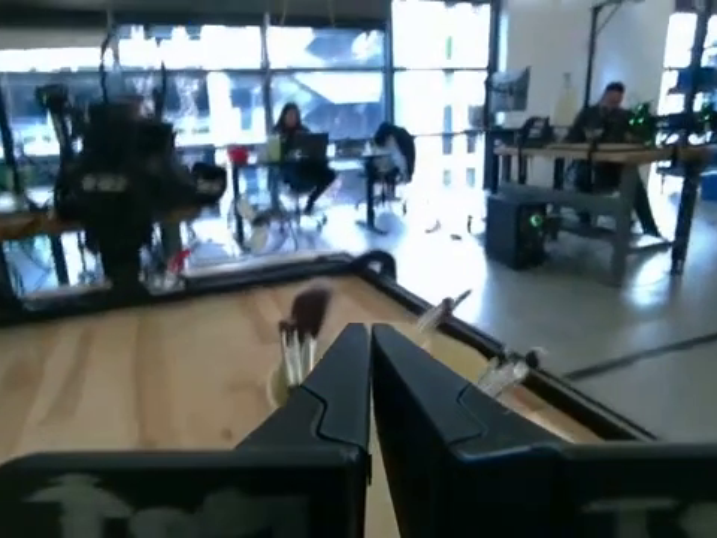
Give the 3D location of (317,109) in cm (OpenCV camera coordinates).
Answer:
(-38.8, -148.2, 449.7)

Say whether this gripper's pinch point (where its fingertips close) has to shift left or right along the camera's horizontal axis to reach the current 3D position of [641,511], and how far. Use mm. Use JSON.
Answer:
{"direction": "right", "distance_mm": 16}

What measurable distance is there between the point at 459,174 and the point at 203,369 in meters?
4.729

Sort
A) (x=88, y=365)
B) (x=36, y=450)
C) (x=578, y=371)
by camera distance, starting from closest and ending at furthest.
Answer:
(x=36, y=450) → (x=88, y=365) → (x=578, y=371)

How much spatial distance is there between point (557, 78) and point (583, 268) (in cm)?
170.5

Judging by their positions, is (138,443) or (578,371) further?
(578,371)

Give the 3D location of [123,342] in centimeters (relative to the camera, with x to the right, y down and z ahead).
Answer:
(-29.7, 9.3, 59.7)

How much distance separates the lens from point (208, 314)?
67.9cm

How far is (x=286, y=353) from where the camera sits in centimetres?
35.1

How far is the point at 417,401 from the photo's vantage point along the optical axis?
0.072 metres

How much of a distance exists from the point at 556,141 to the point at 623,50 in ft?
3.370

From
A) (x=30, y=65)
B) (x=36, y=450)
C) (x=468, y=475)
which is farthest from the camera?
(x=30, y=65)

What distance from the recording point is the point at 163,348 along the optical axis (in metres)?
0.576

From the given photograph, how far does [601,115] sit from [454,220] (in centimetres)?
161.6

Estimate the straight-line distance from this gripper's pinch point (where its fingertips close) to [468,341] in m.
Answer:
0.472

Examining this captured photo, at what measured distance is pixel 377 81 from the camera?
15.151 feet

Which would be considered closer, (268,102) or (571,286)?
(571,286)

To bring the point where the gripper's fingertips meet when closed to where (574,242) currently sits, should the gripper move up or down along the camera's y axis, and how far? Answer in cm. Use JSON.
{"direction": "up", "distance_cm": 21.5}

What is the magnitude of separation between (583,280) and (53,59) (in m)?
3.890

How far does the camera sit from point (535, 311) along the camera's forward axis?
282.9 cm

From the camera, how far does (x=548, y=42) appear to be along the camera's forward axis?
4.114 m

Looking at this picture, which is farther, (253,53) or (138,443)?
(253,53)

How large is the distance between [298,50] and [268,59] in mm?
293

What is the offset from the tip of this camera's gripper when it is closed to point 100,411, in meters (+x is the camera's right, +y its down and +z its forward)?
(-0.251, 0.119, 0.341)

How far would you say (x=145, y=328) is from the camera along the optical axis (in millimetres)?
643

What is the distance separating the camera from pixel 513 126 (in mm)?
4352

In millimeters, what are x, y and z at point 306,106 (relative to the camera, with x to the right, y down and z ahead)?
(-482, -1500, 4462)
